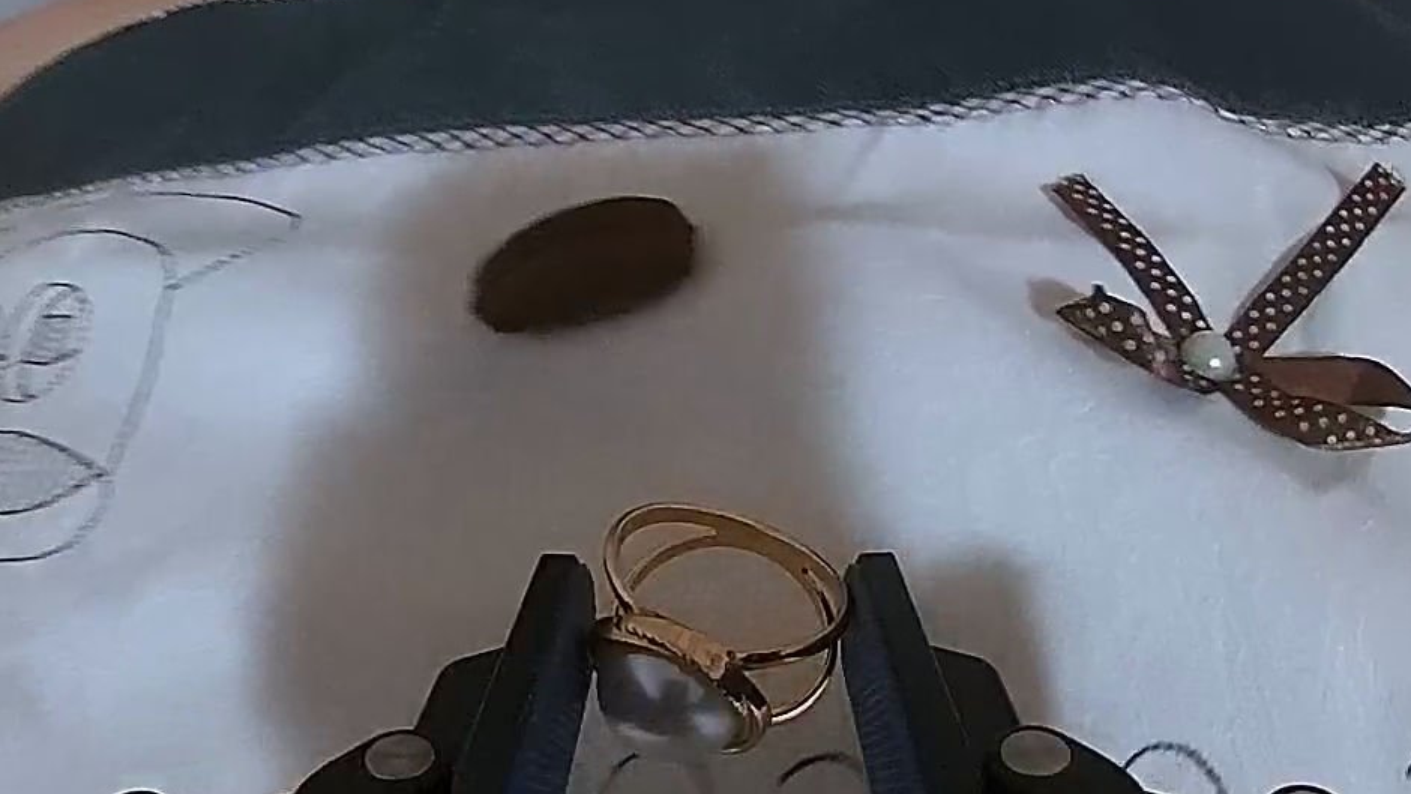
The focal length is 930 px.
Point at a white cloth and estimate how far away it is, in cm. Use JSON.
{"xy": [1021, 485], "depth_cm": 14.5}
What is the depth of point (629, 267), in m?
0.17
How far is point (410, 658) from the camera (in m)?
0.14
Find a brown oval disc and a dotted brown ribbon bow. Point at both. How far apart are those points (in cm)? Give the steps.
Brown oval disc: at (589, 260), depth ≈ 17.5 cm
Dotted brown ribbon bow: at (1246, 336), depth ≈ 15.8 cm
Difference in the image plane ≈ 12.7 cm
Depth difference = 17.5 − 15.8 = 1.7 cm
Total distance = √(difference in the image plane² + depth difference²) = √(12.7² + 1.7²) = 12.8 cm
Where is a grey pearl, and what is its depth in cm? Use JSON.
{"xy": [677, 692], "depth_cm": 10.3}
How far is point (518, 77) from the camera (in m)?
0.24
